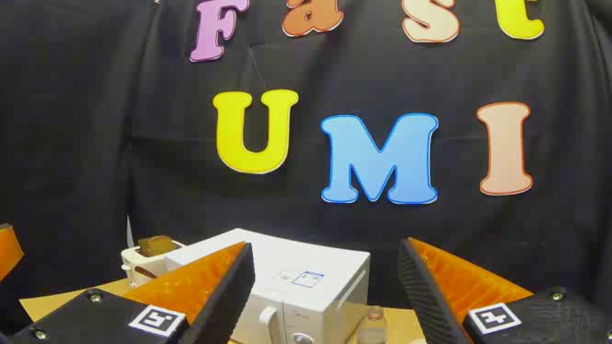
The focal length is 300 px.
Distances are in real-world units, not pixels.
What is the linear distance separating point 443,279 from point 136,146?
4.178 feet

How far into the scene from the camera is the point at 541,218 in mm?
620

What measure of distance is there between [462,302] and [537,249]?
0.823 m

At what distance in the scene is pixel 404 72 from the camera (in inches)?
29.88

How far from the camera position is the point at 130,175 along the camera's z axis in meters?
1.126

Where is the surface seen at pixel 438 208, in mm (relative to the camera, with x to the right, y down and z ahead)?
(361, 127, 753)

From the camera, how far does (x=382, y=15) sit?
0.764 metres

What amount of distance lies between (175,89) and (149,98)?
0.129 metres

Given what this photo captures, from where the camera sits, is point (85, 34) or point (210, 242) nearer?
point (210, 242)

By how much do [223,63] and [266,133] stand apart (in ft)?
1.163

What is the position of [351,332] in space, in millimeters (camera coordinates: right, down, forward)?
(93, 426, 582)

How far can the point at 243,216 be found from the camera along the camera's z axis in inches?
39.05

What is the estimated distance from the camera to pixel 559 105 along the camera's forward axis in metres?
0.579

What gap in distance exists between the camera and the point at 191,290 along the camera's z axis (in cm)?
10.6

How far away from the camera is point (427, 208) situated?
2.517ft

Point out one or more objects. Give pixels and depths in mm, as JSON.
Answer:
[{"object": "white microwave oven", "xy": [305, 305], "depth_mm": 454}, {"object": "small bottle", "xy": [371, 337], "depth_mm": 457}]

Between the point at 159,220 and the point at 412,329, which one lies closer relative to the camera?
the point at 412,329

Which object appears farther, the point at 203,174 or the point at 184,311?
the point at 203,174
